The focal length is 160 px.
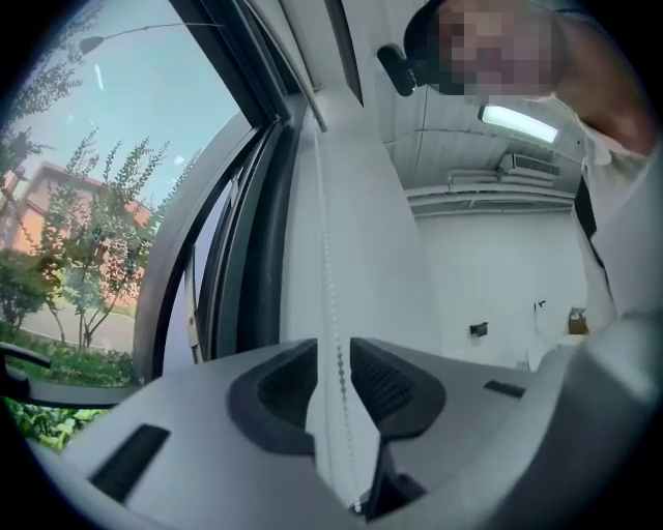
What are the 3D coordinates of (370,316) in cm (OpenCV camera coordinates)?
(5.2, 7.1, 20.2)

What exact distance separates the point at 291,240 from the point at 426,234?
205.9cm

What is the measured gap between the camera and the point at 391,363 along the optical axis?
0.067 metres

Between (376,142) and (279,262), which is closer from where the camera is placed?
(279,262)

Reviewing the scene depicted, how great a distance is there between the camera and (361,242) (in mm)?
242

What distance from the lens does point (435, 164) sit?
141.1cm

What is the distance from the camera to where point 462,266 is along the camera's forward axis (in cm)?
157.5

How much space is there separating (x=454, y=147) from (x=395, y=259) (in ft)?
6.653

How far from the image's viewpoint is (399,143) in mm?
1271

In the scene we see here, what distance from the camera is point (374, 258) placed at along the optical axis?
0.748 feet

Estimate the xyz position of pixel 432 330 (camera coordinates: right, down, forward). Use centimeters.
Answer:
(13.0, 8.7, 17.3)

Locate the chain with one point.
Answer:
[340, 360]

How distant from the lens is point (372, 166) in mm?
291

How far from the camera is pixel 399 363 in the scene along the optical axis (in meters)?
0.064

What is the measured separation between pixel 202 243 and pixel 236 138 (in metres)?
0.316

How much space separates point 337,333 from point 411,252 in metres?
0.159

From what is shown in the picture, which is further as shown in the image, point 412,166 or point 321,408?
point 412,166

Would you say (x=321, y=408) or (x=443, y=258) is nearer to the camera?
(x=321, y=408)
